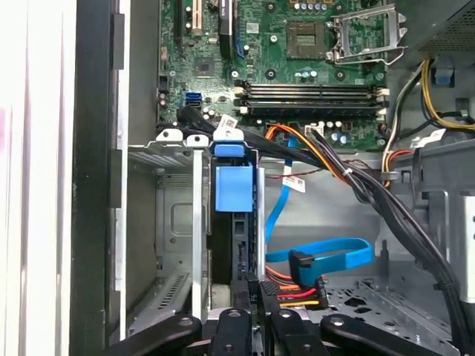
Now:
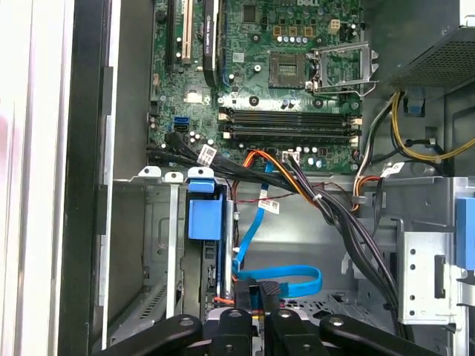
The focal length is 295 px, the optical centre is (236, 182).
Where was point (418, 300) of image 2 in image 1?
out of view
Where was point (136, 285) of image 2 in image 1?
[150, 274]
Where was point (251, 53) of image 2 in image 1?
[267, 23]
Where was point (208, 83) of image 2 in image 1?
[222, 54]
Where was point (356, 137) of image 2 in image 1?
[384, 108]
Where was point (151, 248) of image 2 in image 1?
[163, 236]
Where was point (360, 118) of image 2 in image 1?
[387, 88]
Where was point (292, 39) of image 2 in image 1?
[310, 6]
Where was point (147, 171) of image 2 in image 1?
[166, 135]
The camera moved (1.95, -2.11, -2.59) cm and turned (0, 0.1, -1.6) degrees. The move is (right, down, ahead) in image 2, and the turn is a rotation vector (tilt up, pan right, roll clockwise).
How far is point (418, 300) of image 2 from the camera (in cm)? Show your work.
In image 1: out of view, so can't triangulate
Depth by eye ≈ 19.2 cm
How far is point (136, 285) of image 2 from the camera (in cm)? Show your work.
In image 1: (150, 274)
Lens distortion: small
With the camera's turn undone = (150, 274) rotated by (0, -0.1, 1.6) degrees = (147, 272)
Parallax in y = 272 - 285 = -13 px
Pixels from centre = 272 - 182 = 90 px
Depth = (focal length × move down - pixels from centre × move ahead) / parallax = (295 × (-2.11) - 90 × (-2.59)) / (-13) = (-622.45 - (-233.1)) / (-13) = -389.35 / (-13) = 30.0 cm
